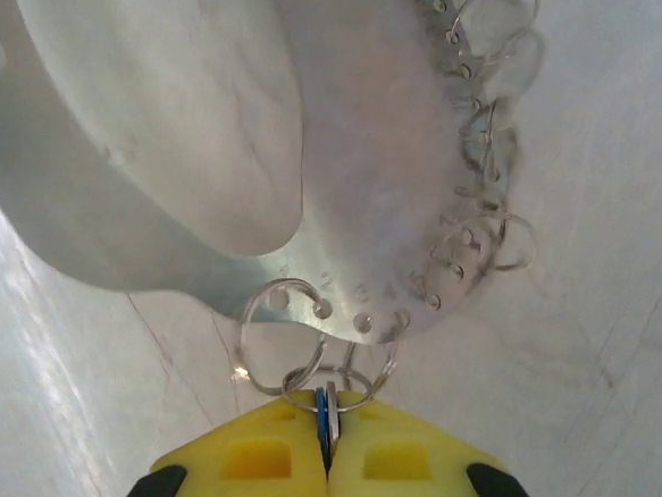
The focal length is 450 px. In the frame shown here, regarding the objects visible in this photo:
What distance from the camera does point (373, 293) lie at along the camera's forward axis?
0.125 m

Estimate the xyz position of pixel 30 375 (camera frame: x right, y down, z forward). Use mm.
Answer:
(-77, 32, 110)

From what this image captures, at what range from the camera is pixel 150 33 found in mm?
115

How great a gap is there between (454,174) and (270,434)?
90 millimetres

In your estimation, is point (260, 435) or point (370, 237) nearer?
point (260, 435)

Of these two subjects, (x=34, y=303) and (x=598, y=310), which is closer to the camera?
(x=34, y=303)

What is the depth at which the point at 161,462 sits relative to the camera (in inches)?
2.53

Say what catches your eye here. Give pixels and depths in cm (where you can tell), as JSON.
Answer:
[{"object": "keyring", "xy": [386, 373]}, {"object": "blue key", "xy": [321, 412], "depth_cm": 7.9}]

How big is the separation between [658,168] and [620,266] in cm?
3.3

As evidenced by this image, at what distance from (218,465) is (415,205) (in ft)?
0.285

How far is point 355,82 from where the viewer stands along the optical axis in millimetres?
125

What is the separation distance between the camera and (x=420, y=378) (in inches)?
5.04

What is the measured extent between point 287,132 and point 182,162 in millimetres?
29

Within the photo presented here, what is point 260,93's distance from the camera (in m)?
0.120

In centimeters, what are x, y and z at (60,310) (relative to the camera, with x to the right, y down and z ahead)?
(-6.9, 1.6, 11.2)

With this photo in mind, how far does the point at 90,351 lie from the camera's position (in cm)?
11.3

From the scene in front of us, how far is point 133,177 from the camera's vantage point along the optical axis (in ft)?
0.376
